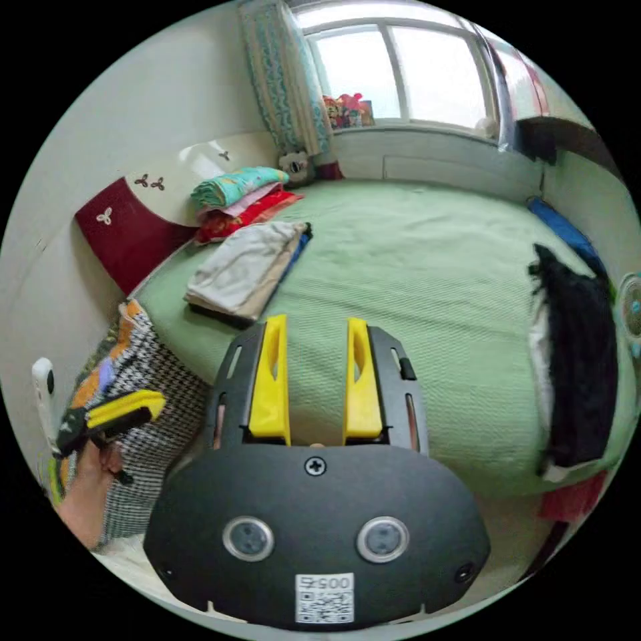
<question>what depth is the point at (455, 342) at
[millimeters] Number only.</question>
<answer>262</answer>
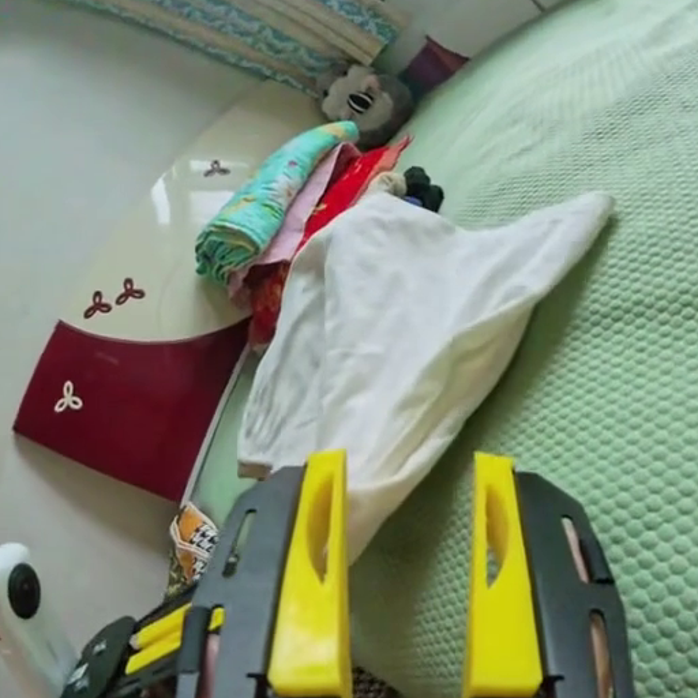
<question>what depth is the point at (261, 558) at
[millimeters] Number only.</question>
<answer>74</answer>
